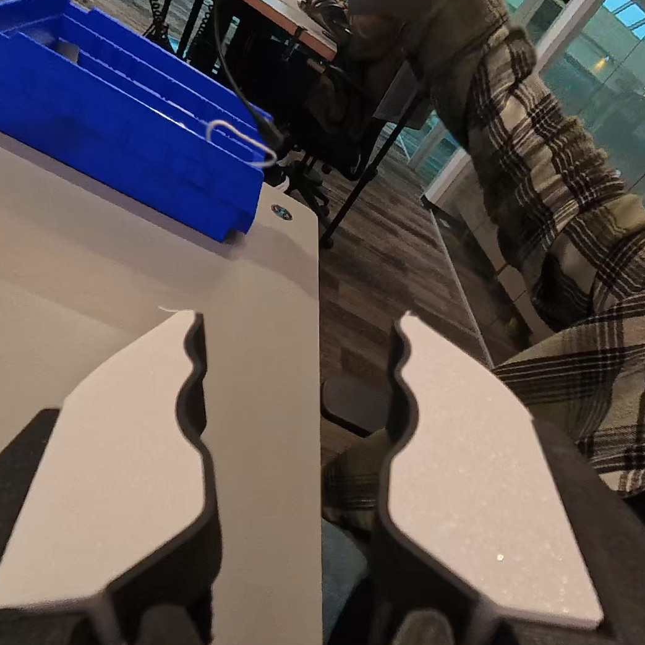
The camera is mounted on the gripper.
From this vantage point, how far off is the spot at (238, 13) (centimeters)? 166.5 cm from the camera.
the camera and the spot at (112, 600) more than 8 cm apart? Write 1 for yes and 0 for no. 0
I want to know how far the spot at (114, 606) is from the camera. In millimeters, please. I'd say 59 mm.
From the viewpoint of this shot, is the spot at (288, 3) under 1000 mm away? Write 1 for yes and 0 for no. 0
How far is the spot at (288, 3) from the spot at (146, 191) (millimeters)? Looks like 1696 mm.
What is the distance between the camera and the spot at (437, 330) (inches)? 107.1 in.
